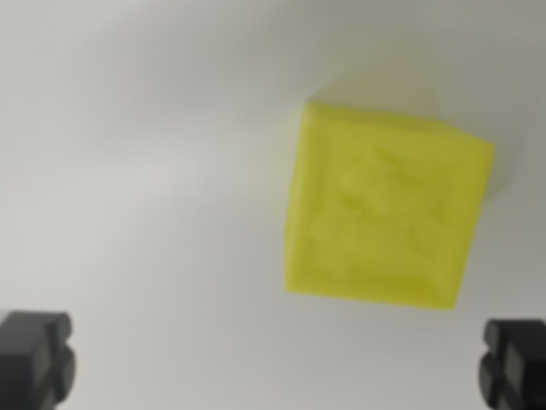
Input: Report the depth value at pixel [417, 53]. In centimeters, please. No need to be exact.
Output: Depth: 19 centimeters.
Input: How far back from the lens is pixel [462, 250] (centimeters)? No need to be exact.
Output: About 16 centimeters.
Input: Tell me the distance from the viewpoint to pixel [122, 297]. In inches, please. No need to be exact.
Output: Around 9 inches.
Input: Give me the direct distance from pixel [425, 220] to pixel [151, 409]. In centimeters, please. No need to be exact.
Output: Best guess: 16 centimeters.
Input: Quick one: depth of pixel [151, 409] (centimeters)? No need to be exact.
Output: 24 centimeters.
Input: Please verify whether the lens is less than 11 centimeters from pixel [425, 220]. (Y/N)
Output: N
